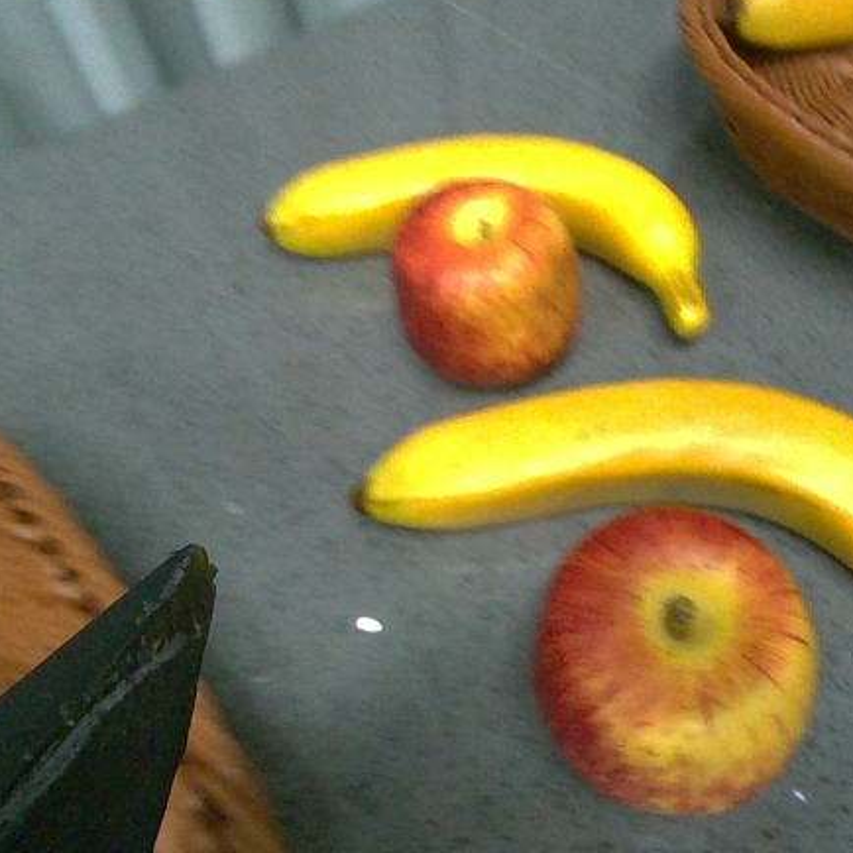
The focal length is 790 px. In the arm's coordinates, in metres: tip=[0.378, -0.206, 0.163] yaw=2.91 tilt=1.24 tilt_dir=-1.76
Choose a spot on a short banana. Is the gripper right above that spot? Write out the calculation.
Short banana: at (773, 454)
Going straight down, the gripper lands at: (542, 820)
Offset right in the image ≈ 0.076 m
Offset up in the image ≈ 0.090 m
Image right, in the arm's axes = (cos(yaw), sin(yaw)) = (cos(2.91), sin(2.91)) = (-0.973, 0.230)
Image up, in the arm's axes = (-sin(yaw), cos(yaw)) = (-0.230, -0.973)
Move = offset right · image right + offset up · image up = 0.076 · (-0.973, 0.230) + 0.090 · (-0.230, -0.973) = (-0.095, -0.070) m
Target = tip + move = (0.378, -0.206) + (-0.095, -0.070) = (0.283, -0.276) m
Length of the move = √((-0.095)² + (-0.070)²) = 0.118 m
Lined up (within 0.02 m)? 0.118 ≥ 0.02, so no
